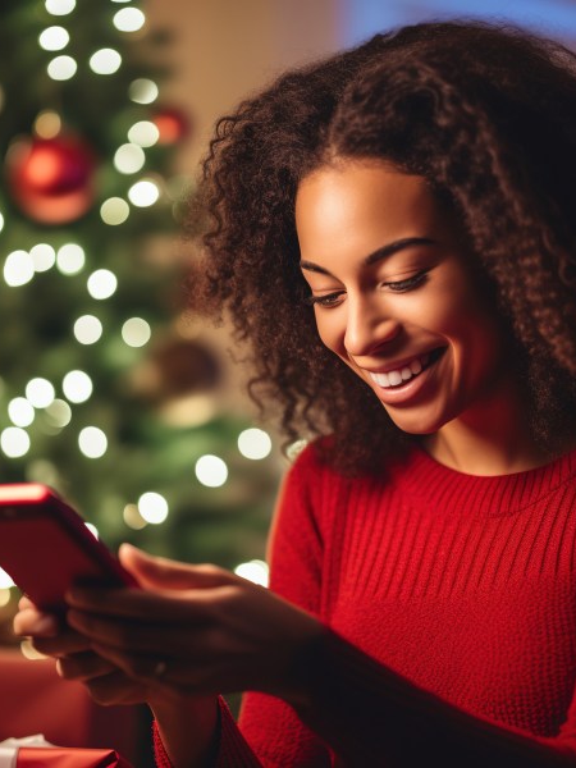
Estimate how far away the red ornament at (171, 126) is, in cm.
242.8
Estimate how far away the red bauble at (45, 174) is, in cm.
220.9
